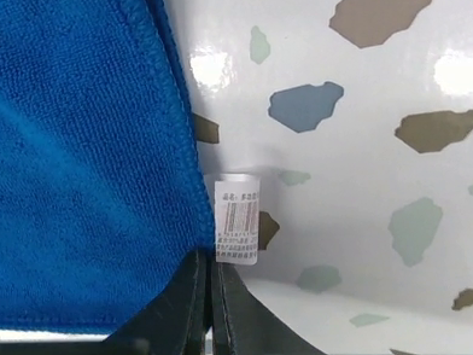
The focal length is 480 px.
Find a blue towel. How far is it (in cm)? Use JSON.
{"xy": [9, 178], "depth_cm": 15.7}
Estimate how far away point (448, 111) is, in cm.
11.1
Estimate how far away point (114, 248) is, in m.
0.16
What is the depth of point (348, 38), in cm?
10.8
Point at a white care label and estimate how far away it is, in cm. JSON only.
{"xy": [237, 192], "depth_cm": 13.4}
